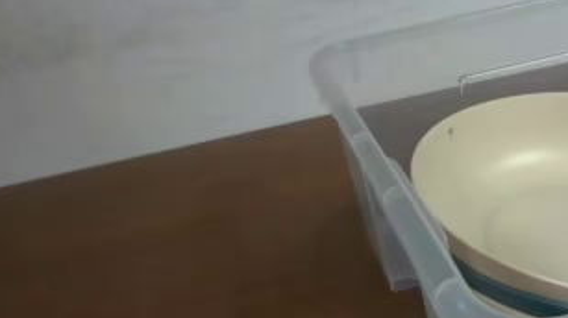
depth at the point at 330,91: 324 millimeters
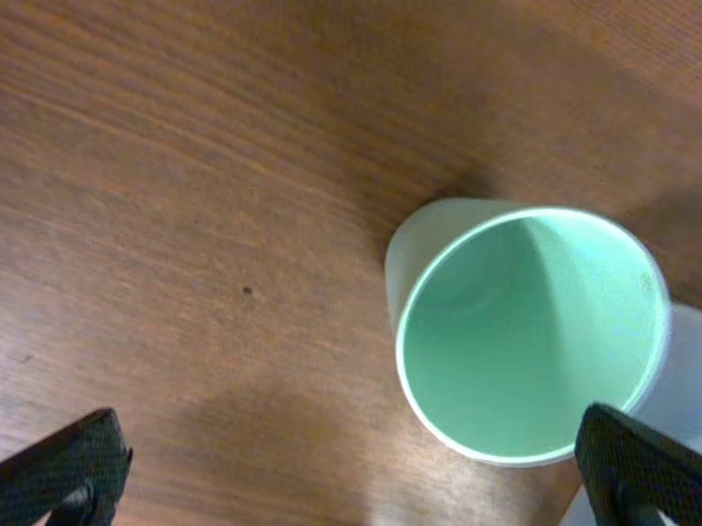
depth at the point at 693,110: 200 millimeters
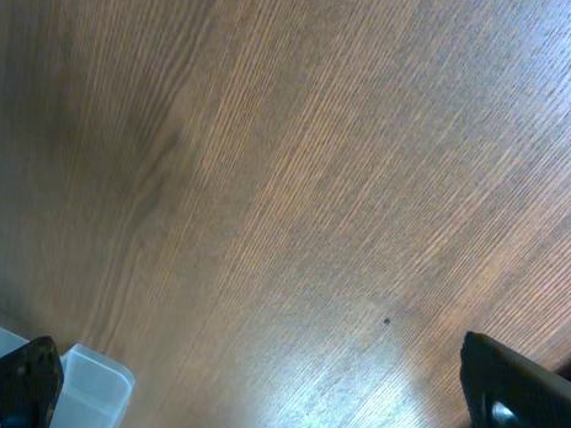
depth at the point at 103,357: 382 millimeters
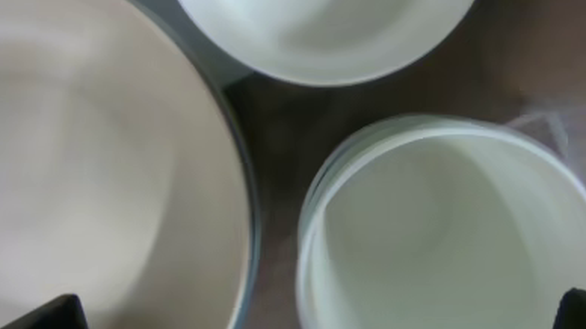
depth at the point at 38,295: 233 millimeters
